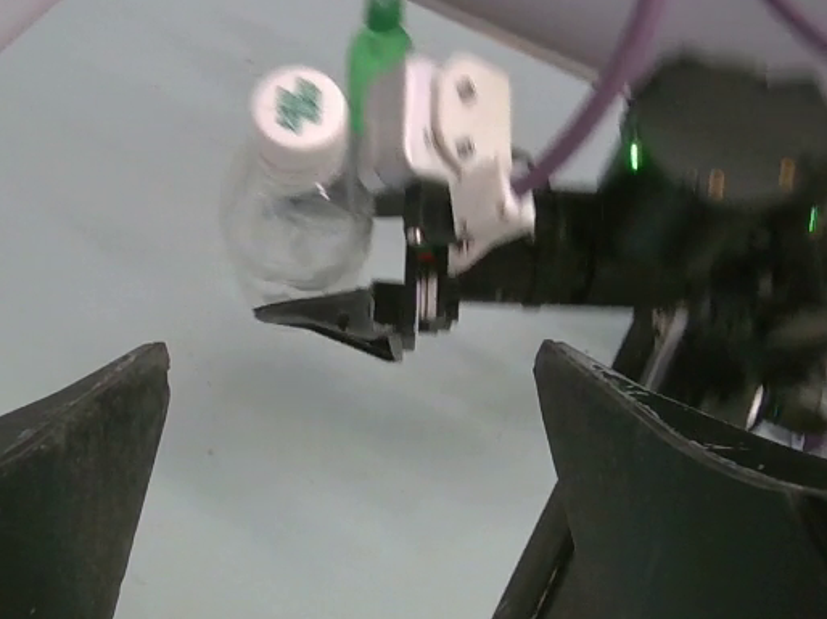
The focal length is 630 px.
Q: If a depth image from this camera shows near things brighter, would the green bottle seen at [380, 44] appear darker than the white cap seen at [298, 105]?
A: Yes.
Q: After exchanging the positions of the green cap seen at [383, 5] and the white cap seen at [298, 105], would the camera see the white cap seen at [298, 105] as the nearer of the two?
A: No.
